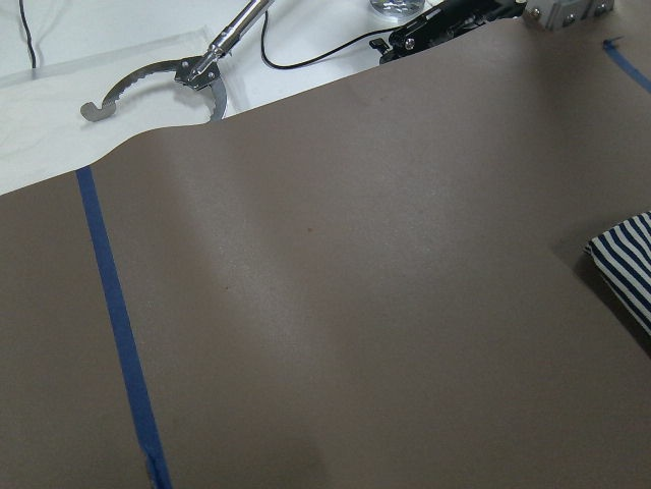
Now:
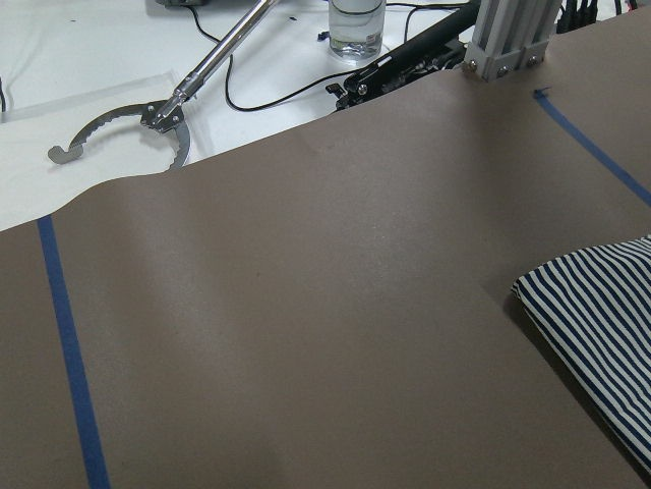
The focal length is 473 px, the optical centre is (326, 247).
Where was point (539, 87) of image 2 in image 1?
[609, 37]
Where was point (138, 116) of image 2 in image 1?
[172, 73]
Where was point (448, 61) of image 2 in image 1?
[498, 16]
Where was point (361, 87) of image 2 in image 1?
[408, 41]
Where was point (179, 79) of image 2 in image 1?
[214, 35]
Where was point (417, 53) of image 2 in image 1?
[467, 6]
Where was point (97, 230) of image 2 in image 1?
[138, 182]
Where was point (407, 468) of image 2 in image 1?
[476, 434]
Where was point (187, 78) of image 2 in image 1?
[223, 33]
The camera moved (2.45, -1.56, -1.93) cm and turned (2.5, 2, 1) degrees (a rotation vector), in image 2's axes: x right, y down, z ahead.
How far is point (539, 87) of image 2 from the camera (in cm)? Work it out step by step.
Same point in image 1: (609, 37)
Lens distortion: small
Corrected for the turn = (609, 37) rotated by (-2.5, -2, -1) degrees = (579, 61)
Parallax in x = 579 − 539 = 40 px
Pixels from centre = 579 − 326 = 253 px
Depth = (focal length × move right − pixels from centre × move ahead) / parallax = (473 × 2.45 − 253 × (-1.93)) / 40 = (1158.85 − (-488.29)) / 40 = 1647.14 / 40 = 41.2 cm
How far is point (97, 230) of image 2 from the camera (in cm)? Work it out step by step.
Same point in image 1: (138, 182)
Lens distortion: small
Corrected for the turn = (138, 182) rotated by (-2.5, -2, -1) degrees = (119, 206)
Parallax in y = 206 − 230 = -24 px
Pixels from centre = 206 − 247 = -41 px
Depth = (focal length × move down − pixels from centre × move ahead) / parallax = (473 × (-1.56) − (-41) × (-1.93)) / (-24) = (-737.88 − 79.13) / (-24) = -817.01 / (-24) = 34.0 cm
